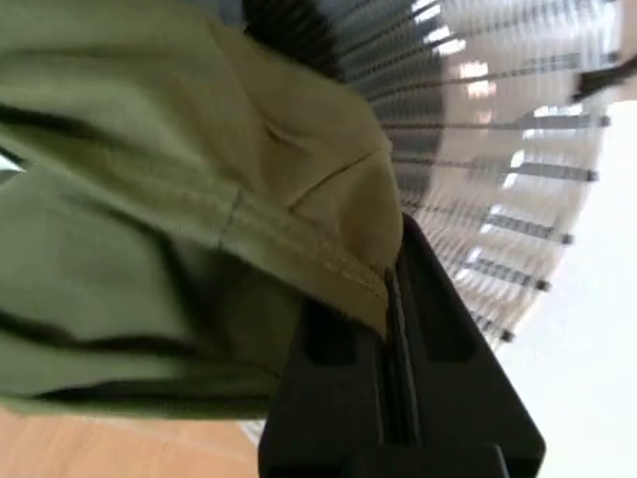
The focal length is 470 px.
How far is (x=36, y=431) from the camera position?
0.568m

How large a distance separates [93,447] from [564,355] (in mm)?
655

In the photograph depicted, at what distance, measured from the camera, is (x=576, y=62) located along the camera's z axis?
32.7 centimetres

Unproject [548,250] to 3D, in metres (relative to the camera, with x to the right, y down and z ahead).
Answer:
(0.163, 0.008, 0.324)

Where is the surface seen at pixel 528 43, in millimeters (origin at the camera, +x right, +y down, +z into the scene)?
(159, -147, 347)

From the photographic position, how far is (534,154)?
0.354 meters

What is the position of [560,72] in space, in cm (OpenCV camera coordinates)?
(17.8, -12.3, 33.7)

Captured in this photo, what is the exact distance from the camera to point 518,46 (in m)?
0.352

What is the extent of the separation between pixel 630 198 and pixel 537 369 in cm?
28.5

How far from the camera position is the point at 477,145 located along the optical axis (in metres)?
0.388

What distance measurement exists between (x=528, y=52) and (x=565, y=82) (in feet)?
0.123

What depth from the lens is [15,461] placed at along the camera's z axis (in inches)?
21.97

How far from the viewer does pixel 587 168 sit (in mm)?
320

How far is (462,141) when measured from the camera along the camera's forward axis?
1.298ft

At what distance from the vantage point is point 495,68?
0.369m
